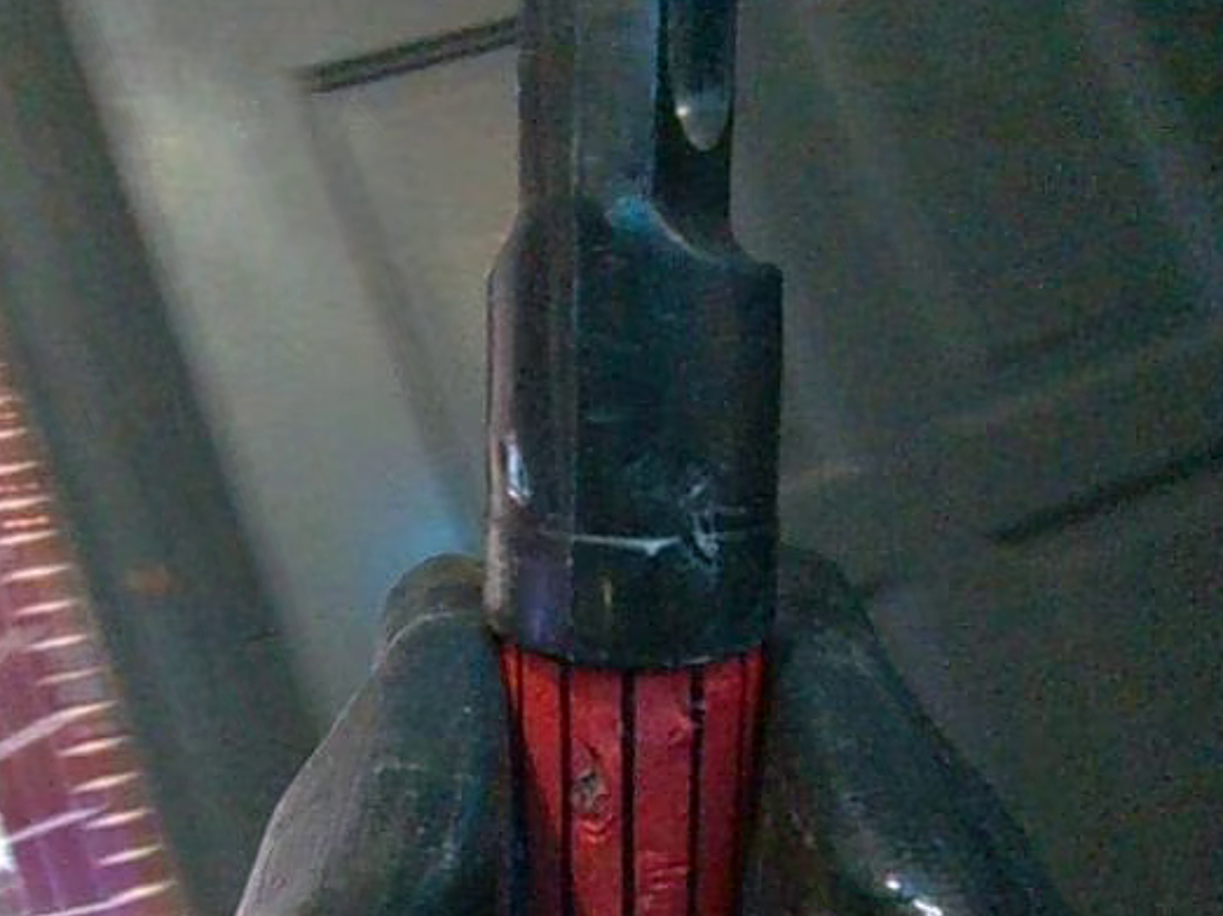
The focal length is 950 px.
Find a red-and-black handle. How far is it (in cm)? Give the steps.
Location: (633, 317)
Endpoints: (489, 548), (772, 552)
Apparent span = sqrt((772 - 489)^2 + (552 - 548)^2) = 283 px
Physical span: about 2.1 cm
Depth = focal length * physical span / apparent span = 950 * 2.1 / 283 = 7.0 cm
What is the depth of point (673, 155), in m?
0.06
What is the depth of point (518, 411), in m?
0.07
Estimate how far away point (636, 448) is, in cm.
6.8
